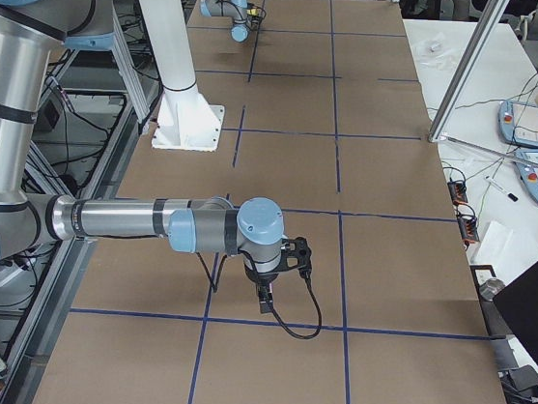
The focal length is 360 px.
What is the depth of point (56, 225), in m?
0.709
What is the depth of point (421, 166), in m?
1.365
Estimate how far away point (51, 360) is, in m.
0.956
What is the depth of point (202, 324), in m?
1.015
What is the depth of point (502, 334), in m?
1.045
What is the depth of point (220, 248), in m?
0.606
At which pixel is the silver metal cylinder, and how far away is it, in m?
(488, 290), 1.080 m
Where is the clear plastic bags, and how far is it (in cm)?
(434, 54), 195.3 cm
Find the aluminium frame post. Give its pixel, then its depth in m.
(494, 9), 1.015 m
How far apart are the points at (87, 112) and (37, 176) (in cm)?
111.4
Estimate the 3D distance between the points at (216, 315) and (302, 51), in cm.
142.6
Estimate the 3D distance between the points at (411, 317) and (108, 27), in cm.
102.5
